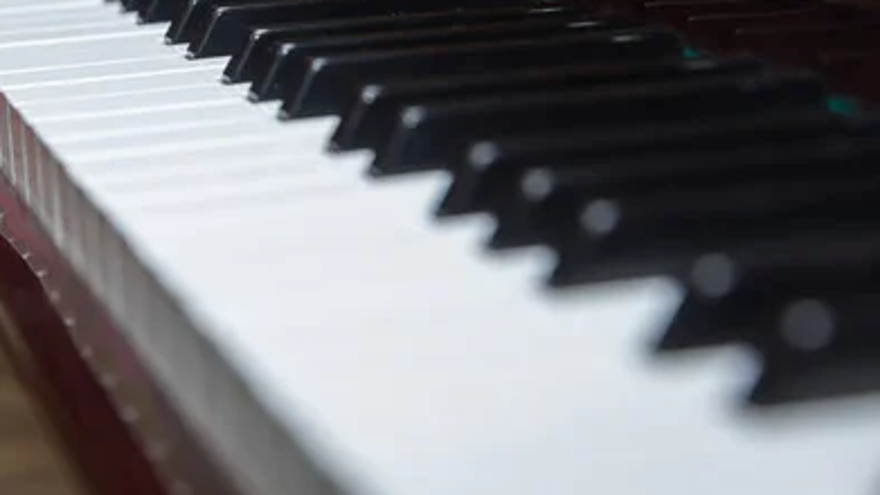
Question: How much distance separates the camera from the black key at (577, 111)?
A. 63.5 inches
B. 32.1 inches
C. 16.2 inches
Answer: C

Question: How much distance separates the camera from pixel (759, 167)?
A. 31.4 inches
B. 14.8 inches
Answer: B

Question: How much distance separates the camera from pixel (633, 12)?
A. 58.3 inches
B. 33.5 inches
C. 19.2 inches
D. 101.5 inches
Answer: C

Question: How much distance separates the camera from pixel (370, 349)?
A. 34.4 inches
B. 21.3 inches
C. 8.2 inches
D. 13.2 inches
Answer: D

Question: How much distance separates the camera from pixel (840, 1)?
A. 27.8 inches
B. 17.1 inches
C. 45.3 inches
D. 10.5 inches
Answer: B

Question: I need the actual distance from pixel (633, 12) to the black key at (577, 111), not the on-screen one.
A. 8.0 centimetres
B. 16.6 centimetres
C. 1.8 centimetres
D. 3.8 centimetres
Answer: A

